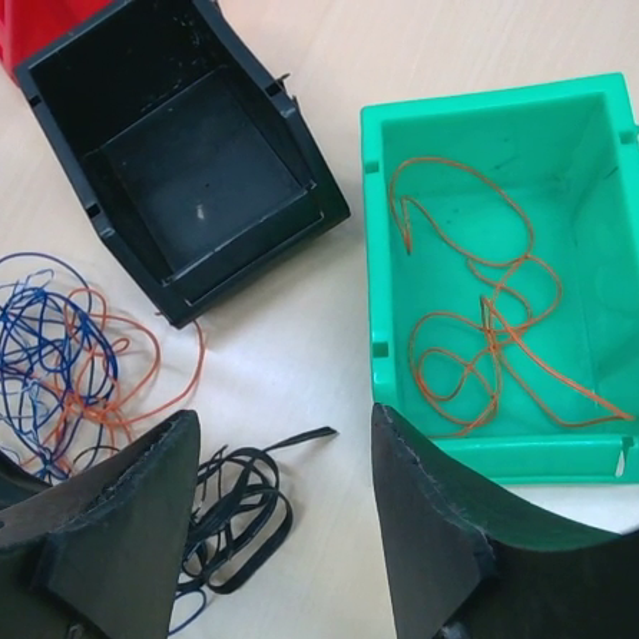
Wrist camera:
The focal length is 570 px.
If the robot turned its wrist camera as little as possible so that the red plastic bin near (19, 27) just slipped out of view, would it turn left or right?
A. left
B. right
B
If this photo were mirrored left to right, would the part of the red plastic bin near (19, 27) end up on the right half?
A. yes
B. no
A
